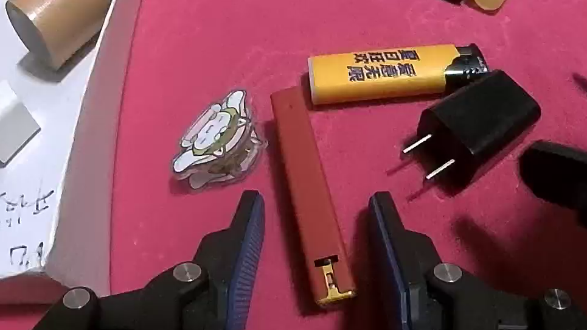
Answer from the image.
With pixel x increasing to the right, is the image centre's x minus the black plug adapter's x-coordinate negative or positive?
Negative
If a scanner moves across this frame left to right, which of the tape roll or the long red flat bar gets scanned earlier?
The tape roll
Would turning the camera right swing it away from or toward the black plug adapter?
Toward
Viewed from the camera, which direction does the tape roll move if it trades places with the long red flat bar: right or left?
Right
